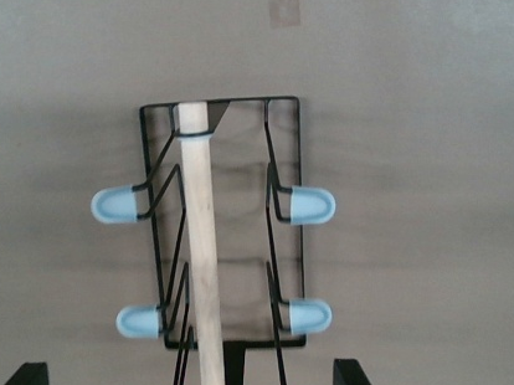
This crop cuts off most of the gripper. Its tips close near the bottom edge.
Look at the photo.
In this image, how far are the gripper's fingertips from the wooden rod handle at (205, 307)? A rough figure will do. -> approx. 10 cm
